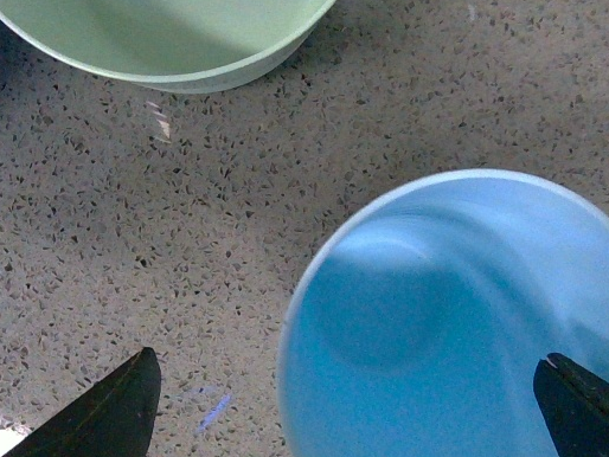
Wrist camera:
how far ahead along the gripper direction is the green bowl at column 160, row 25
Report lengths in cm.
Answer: Still 11.1 centimeters.
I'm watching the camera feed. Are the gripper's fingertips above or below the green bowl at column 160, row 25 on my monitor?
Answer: In the camera image, the gripper's fingertips are below the green bowl at column 160, row 25.
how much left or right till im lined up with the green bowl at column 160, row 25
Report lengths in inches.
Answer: Estimate: 2.3 inches to the left.
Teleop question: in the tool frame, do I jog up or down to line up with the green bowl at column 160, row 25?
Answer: You'd move up.
